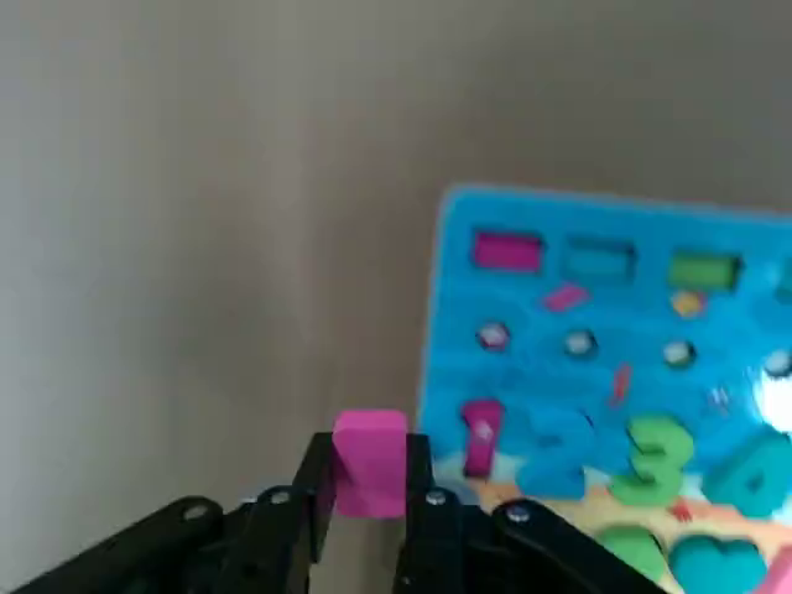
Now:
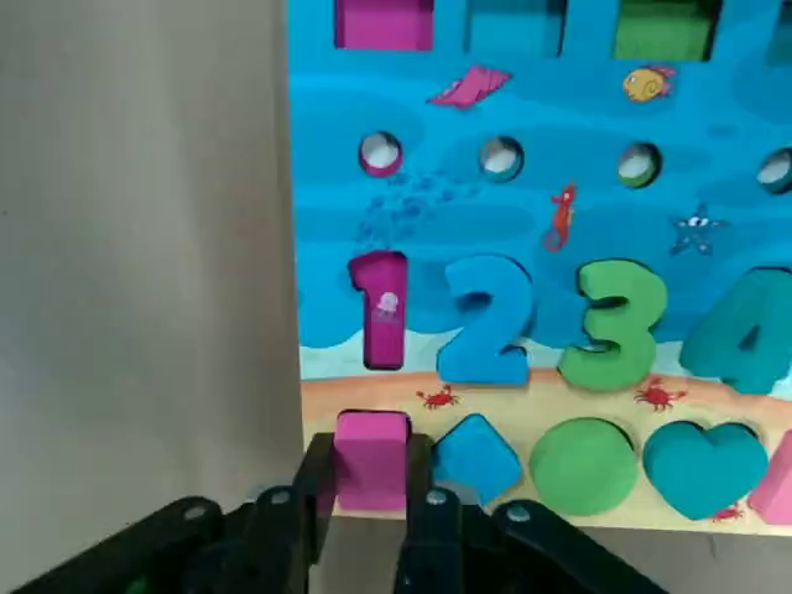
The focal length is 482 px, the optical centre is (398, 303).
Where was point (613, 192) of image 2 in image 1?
[659, 371]
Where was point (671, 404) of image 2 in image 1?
[692, 520]
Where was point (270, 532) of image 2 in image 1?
on the gripper
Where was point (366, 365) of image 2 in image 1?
[463, 475]
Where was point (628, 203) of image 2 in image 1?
[669, 379]
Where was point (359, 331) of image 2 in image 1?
[460, 450]
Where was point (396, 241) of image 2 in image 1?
[496, 393]
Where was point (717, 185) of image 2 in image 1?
[735, 372]
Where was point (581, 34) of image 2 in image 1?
[645, 269]
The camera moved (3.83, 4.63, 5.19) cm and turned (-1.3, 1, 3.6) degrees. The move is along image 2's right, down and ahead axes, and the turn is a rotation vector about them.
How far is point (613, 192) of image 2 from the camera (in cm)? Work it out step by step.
Same point in image 1: (659, 371)
Lens distortion: small
Corrected for the turn = (659, 371) rotated by (1.3, -1, -3.6) degrees = (651, 343)
Disparity in y = 343 - 192 = 151 px
Pixels from centre = 343 - 303 = 40 px
Depth = (focal length · move down - pixels from centre · move ahead) / disparity = (482 · 4.63 - 40 · 5.19) / 151 = (2231.66 - 207.6) / 151 = 2024.06 / 151 = 13.4 cm
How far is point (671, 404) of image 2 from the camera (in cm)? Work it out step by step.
Same point in image 1: (692, 520)
Lens distortion: small
Corrected for the turn = (692, 520) rotated by (1.3, -1, -3.6) degrees = (690, 487)
Disparity in y = 487 - 404 = 83 px
Pixels from centre = 487 - 303 = 184 px
Depth = (focal length · move down - pixels from centre · move ahead) / disparity = (482 · 4.63 - 184 · 5.19) / 83 = (2231.66 - 954.96) / 83 = 1276.7 / 83 = 15.4 cm
